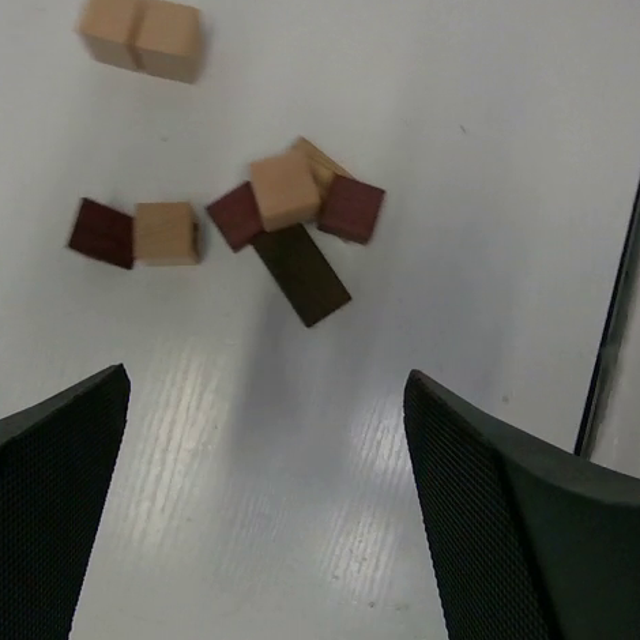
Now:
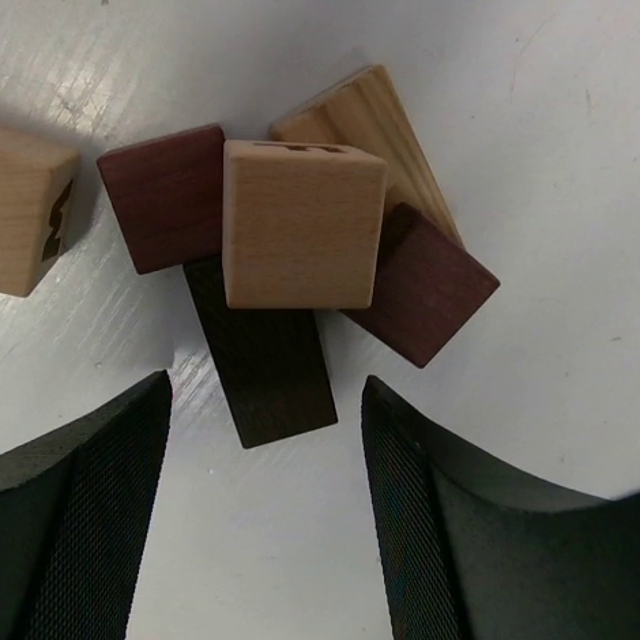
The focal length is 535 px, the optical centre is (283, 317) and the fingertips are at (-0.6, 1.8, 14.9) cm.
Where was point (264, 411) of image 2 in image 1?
[311, 302]
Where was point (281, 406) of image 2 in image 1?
[318, 296]
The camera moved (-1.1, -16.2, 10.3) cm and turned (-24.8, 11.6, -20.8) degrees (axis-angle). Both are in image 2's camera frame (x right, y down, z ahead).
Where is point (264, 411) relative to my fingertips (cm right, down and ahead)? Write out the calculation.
Same point in image 1: (311, 302)
Lens distortion: small
Corrected for the turn = (311, 302) rotated by (24.8, -11.6, 20.8) degrees = (250, 47)
Shift in y = 47 - 411 = -364 px
Pixels from centre = 47 - 317 = -270 px
Depth = (focal length × move down - pixels from centre × move ahead) / shift = (535 × (-16.2) - (-270) × 10.3) / (-364) = (-8667 - (-2781)) / (-364) = -5886 / (-364) = 16.2 cm
Right of the camera = (x - centre x) × depth / focal length = (264 - 283) × 16.2 / 535 = -0.6 cm
Down from the camera = (y - centre y) × depth / focal length = (411 - 317) × 16.2 / 535 = 2.8 cm
Offset = (right, down, depth) - fingertips = (-0.6, 2.8, 16.2) - (-0.6, 1.8, 14.9) = (0.0, 1.0, 1.3) cm
Is that point where the fingertips would close? maybe
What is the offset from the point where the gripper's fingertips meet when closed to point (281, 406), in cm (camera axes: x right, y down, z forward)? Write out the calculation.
Same point in image 1: (318, 296)
Lens distortion: small
Corrected for the turn = (318, 296) rotated by (24.8, -11.6, 20.8) degrees = (259, 43)
Shift in y = 43 - 406 = -363 px
Pixels from centre = 43 - 317 = -274 px
Depth = (focal length × move down - pixels from centre × move ahead) / shift = (535 × (-16.2) - (-274) × 10.3) / (-363) = (-8667 - (-2822.2)) / (-363) = -5844.8 / (-363) = 16.1 cm
Right of the camera = (x - centre x) × depth / focal length = (281 - 283) × 16.1 / 535 = -0.1 cm
Down from the camera = (y - centre y) × depth / focal length = (406 - 317) × 16.1 / 535 = 2.7 cm
Offset = (right, down, depth) - fingertips = (-0.1, 2.7, 16.1) - (-0.6, 1.8, 14.9) = (0.5, 0.9, 1.2) cm
Is that point where the fingertips would close? maybe
